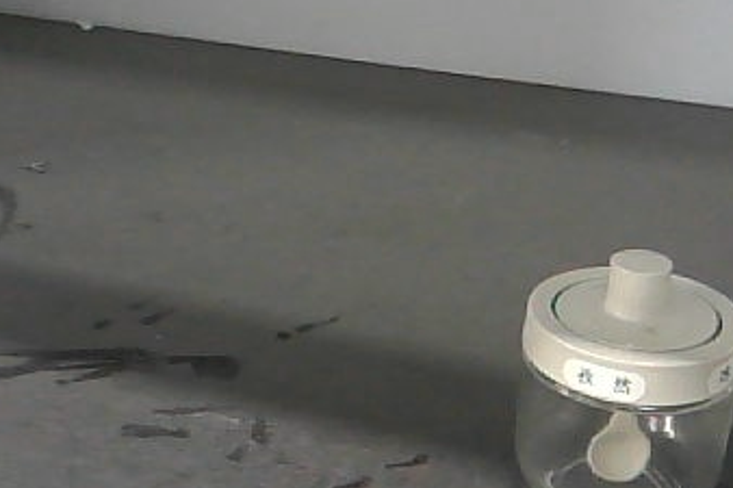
If the wrist turned the camera away from the round knob @ (640, 289), would it be turning left or right?
(1) right (2) left
-> (2) left
If the camera turned toward the cream-white lid @ (636, 332) and badly overshot, from which edge of the view would the cream-white lid @ (636, 332) leave, left or right?
(1) right (2) left
-> (2) left
Is a right pan the correct fix for the round knob @ (640, 289) being off-centre?
(1) no (2) yes
-> (2) yes
